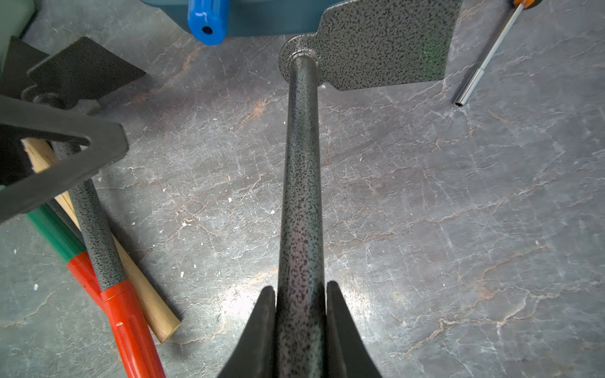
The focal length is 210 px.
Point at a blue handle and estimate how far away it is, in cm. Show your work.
Pixel: (206, 16)
Edge pixels: (187, 22), (227, 22)
Size in the image = 227 - 187 = 40 px
Actual size ~ 2.7 cm
Distance = focal length * actual size / size in the image = 210 * 2.7 / 40 = 14.2 cm
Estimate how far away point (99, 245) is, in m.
0.23
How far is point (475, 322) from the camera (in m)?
0.20
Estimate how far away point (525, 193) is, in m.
0.20
